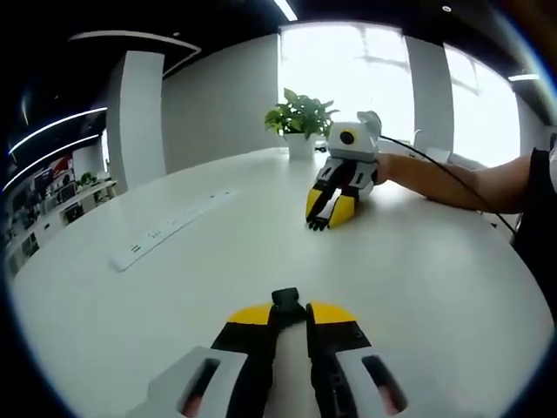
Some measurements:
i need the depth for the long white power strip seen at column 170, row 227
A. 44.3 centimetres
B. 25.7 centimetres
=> B
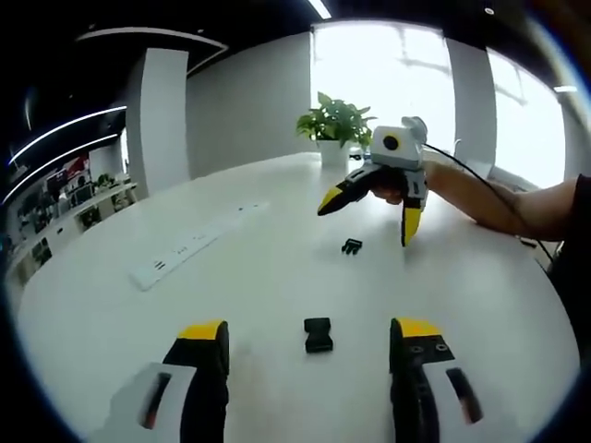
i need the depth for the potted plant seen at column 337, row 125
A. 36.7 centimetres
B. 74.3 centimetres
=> B
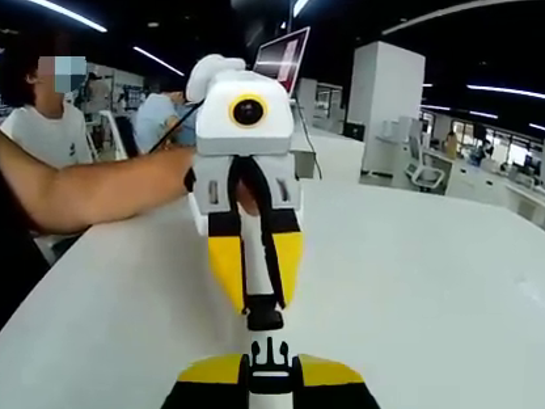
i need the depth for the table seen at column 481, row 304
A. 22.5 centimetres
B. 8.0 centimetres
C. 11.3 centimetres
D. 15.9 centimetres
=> A
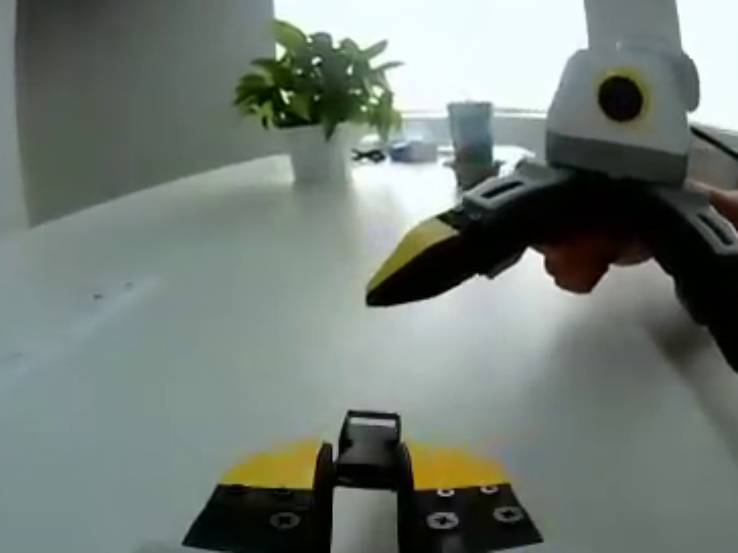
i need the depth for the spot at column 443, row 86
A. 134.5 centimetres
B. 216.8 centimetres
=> B
